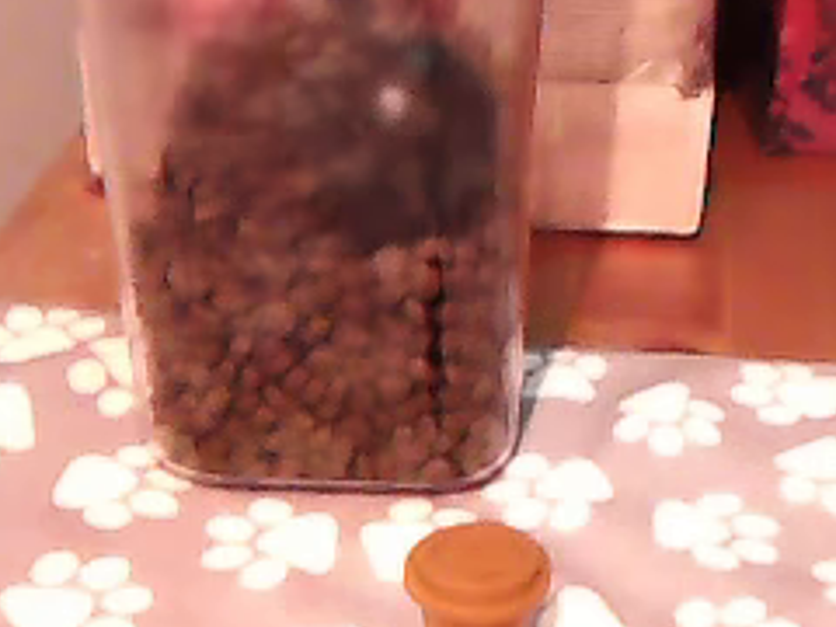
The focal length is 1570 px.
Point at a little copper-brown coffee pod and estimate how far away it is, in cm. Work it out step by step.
Location: (475, 576)
Endpoints: (423, 609), (534, 609)
Apparent size = 534 - 423 = 111 px
Real size ≈ 2.3 cm
Depth = focal length × real size / apparent size = 1570 × 2.3 / 111 = 32.5 cm
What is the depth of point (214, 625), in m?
0.351
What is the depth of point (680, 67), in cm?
50.0
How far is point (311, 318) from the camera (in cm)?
36.7
